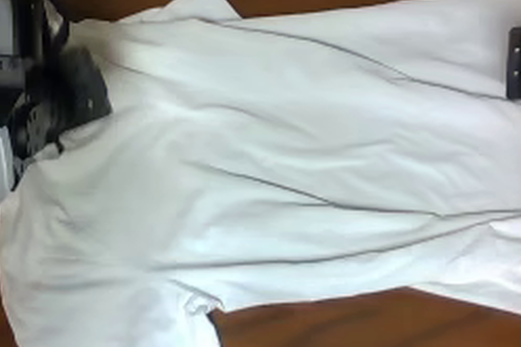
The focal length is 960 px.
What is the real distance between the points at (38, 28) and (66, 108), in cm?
9.0
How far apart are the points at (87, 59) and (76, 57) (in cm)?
0.9
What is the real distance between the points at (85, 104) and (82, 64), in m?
0.03
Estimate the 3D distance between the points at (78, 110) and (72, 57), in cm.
4.5
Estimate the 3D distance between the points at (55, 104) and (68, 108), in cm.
2.9
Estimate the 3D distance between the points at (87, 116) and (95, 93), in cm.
2.2
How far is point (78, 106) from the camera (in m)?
0.82
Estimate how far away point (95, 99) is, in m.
0.81
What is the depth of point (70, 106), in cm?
80.3
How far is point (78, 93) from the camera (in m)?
0.82
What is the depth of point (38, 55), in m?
0.73
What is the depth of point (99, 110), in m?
0.82
